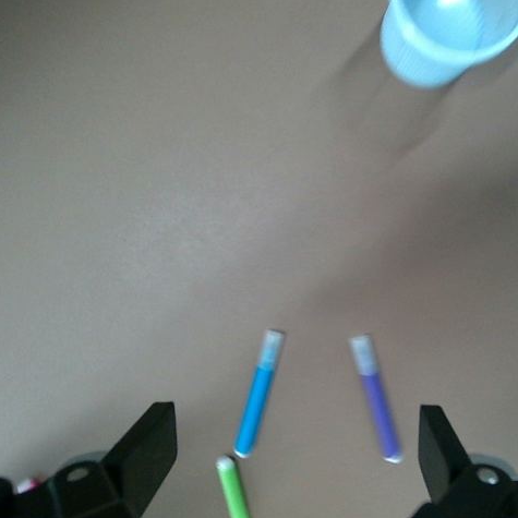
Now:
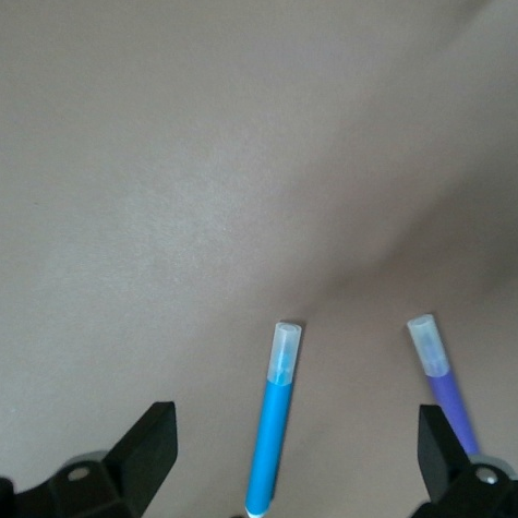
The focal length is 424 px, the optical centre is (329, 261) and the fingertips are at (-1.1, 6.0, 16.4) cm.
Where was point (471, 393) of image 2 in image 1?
[394, 387]
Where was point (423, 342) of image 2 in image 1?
[359, 352]
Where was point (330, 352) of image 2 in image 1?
[303, 354]
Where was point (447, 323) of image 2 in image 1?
[381, 341]
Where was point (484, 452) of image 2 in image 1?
[399, 430]
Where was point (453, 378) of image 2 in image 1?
[379, 377]
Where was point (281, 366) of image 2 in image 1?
[267, 358]
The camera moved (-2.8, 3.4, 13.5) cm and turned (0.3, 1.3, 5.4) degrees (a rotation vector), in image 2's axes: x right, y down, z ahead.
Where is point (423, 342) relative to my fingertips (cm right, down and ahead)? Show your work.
In image 1: (359, 352)
Lens distortion: small
Without the rotation = (359, 352) rotated by (-0.3, -1.3, -5.4) degrees = (358, 351)
Shift in x = 358 - 423 = -65 px
Pixels from centre = 358 - 329 = 29 px
Depth = (focal length * move right - pixels from centre * move ahead) / shift = (424 * (-2.8) - 29 * 13.5) / (-65) = (-1187.2 - 391.5) / (-65) = -1578.7 / (-65) = 24.3 cm
Right of the camera = (x - centre x) * depth / focal length = (423 - 329) * 24.3 / 424 = 5.4 cm
Down from the camera = (y - centre y) * depth / focal length = (342 - 261) * 24.3 / 424 = 4.6 cm
From the fingertips = (right, down, depth) - fingertips = (5.4, 4.6, 24.3) - (-1.1, 6.0, 16.4) = (6.5, -1.4, 7.9) cm
Between the fingers? no
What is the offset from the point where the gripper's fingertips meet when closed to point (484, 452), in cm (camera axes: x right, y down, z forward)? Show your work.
In image 1: (399, 430)
Lens distortion: small
Without the rotation = (399, 430) rotated by (-0.3, -1.3, -5.4) degrees = (405, 425)
Shift in x = 405 - 484 = -79 px
Pixels from centre = 405 - 329 = 76 px
Depth = (focal length * move right - pixels from centre * move ahead) / shift = (424 * (-2.8) - 76 * 13.5) / (-79) = (-1187.2 - 1026) / (-79) = -2213.2 / (-79) = 28.0 cm
Right of the camera ≈ 10.4 cm
Down from the camera ≈ 12.8 cm
From the fingertips = (right, down, depth) - fingertips = (10.4, 12.8, 28.0) - (-1.1, 6.0, 16.4) = (11.5, 6.8, 11.6) cm
Between the fingers? no
